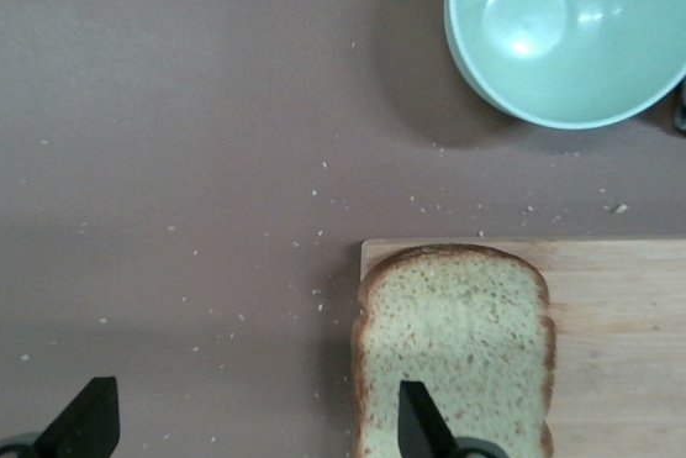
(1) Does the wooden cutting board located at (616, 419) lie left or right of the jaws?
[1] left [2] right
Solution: [2] right
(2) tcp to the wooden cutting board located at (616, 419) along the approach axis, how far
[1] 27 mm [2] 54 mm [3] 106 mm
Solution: [3] 106 mm
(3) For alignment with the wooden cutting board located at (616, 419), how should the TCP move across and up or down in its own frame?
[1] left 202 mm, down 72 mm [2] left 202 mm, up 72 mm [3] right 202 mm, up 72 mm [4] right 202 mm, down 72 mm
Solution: [4] right 202 mm, down 72 mm
